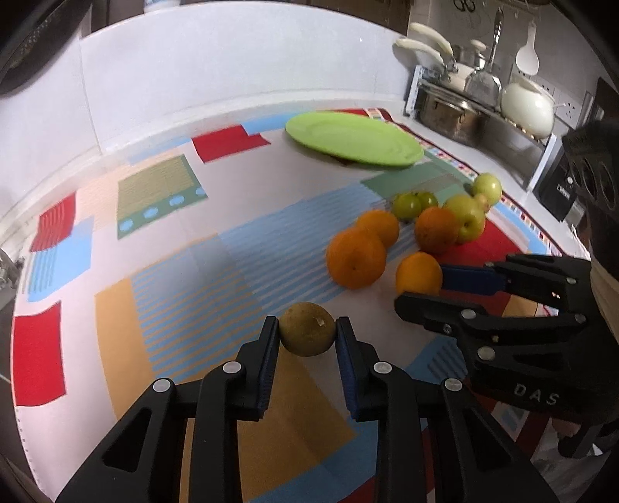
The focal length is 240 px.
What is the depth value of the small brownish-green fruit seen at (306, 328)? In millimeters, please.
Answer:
104 mm
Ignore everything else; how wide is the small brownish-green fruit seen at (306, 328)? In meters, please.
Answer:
0.027 m
